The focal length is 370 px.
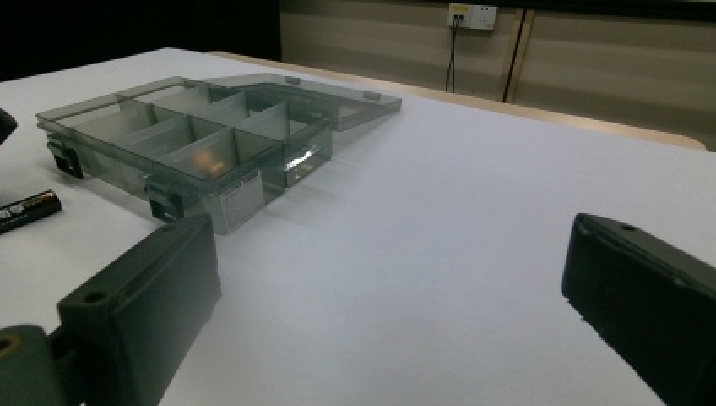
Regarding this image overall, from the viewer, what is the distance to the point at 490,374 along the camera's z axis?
15.6 cm

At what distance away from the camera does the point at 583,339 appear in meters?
0.17

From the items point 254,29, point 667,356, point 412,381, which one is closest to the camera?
point 667,356

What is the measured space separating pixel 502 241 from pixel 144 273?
0.21 meters

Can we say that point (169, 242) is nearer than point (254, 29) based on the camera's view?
Yes

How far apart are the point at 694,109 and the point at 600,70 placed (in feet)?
1.04

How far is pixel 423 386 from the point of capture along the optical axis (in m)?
0.15

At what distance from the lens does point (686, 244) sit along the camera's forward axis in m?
0.23

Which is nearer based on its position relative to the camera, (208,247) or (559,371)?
(208,247)

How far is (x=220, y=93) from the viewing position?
1.135 feet

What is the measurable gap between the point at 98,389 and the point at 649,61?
1.59 m

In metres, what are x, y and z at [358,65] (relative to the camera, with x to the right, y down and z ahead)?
(0.007, -0.608, 1.627)

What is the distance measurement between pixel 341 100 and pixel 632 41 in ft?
4.12

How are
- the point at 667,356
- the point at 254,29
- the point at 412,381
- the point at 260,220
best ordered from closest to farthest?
the point at 667,356, the point at 412,381, the point at 260,220, the point at 254,29

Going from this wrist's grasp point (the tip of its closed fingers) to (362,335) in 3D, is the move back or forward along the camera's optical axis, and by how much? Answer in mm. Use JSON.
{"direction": "forward", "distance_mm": 59}

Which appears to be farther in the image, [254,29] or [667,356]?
[254,29]

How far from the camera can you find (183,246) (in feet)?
0.24

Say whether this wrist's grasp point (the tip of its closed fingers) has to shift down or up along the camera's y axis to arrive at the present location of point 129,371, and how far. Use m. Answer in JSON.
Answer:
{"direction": "down", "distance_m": 0.021}

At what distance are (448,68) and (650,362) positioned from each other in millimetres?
1545

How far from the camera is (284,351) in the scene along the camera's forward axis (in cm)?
16.5

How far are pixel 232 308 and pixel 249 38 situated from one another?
1.27 m

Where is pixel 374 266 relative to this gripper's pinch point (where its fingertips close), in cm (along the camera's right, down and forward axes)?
(0.1, 3.0, 9.7)

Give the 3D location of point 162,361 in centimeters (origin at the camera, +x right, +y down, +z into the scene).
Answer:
(-3.6, 2.9, 6.7)

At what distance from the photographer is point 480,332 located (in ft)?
0.57

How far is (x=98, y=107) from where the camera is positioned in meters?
0.32

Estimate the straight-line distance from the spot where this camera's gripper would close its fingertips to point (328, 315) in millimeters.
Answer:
88

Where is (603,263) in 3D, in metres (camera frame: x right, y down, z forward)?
(0.053, 0.013, 0.079)
